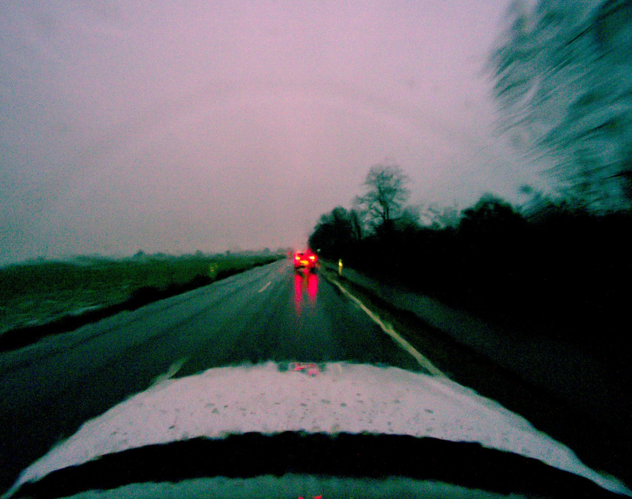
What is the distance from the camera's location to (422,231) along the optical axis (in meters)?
44.3

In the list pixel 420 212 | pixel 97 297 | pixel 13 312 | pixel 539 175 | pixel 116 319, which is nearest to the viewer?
pixel 116 319

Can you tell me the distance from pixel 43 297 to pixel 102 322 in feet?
60.8

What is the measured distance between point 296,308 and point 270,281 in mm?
7995

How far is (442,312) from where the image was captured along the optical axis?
335 inches

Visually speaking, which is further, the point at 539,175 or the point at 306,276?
the point at 306,276

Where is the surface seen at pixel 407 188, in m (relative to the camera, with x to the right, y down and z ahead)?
(11.38, -7.57, 37.92)

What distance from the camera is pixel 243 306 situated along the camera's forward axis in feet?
28.2

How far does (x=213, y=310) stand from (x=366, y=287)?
719cm

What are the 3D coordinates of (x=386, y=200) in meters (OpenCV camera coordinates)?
(8.91, -6.19, 38.24)

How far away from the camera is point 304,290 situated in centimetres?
2258

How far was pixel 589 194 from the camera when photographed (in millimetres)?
6270

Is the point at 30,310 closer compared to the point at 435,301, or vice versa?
the point at 435,301

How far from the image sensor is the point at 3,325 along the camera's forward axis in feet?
35.8

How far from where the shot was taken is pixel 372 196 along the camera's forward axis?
121 ft

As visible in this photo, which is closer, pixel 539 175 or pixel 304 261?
pixel 539 175

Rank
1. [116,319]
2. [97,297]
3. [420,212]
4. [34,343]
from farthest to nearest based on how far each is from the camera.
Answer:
[420,212]
[97,297]
[116,319]
[34,343]

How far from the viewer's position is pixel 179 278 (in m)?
33.3

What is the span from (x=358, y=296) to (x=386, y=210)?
3114 centimetres

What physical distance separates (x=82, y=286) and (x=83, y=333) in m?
24.6

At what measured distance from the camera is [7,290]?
26764 millimetres

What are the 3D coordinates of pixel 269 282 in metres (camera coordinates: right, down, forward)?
(-2.47, 1.71, 15.66)

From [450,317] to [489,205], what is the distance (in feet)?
163
